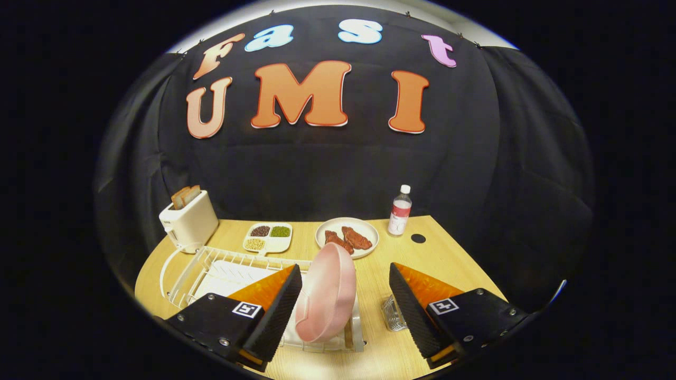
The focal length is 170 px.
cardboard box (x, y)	Not found
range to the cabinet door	Can't see any cabinet door
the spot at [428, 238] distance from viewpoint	52.6cm
